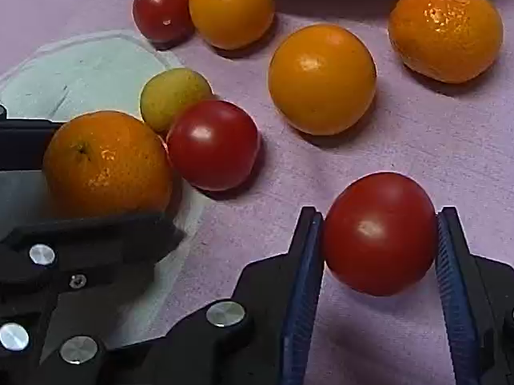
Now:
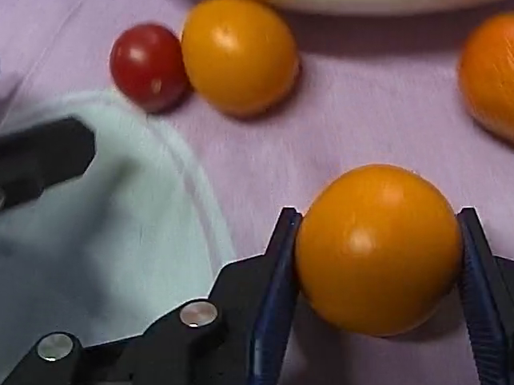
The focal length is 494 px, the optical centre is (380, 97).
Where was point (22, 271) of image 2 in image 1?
hidden
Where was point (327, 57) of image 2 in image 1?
[298, 15]
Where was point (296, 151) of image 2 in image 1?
[264, 76]
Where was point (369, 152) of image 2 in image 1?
hidden
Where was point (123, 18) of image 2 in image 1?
out of view
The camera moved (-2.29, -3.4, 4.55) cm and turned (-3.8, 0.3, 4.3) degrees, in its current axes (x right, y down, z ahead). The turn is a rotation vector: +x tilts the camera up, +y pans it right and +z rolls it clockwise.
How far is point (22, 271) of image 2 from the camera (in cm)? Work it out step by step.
In image 1: hidden, so can't triangulate
Depth by eye ≈ 12.3 cm
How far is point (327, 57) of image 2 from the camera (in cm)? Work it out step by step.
In image 1: (298, 15)
Lens distortion: small
With the camera's turn undone = (298, 15) rotated by (3.8, -0.3, -4.3) degrees = (287, -13)
Shift in y = -13 - 57 = -70 px
Pixels from centre = -13 - 97 = -110 px
Depth = (focal length * move down - pixels from centre * move ahead) / shift = (494 * (-3.4) - (-110) * 4.55) / (-70) = (-1679.6 - (-500.5)) / (-70) = -1179.1 / (-70) = 16.8 cm
